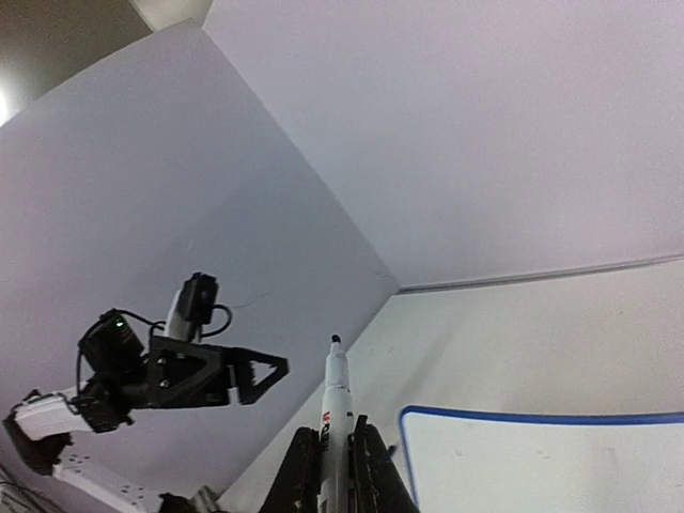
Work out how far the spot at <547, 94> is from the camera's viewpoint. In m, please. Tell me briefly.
The range from the camera to the spot at <547, 94> is 0.447 metres.
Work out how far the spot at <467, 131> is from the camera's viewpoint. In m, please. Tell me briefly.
The range from the camera to the spot at <467, 131> is 0.593 metres.
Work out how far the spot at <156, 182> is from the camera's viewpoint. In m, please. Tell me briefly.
The range from the camera to the spot at <156, 182> is 0.747 metres.
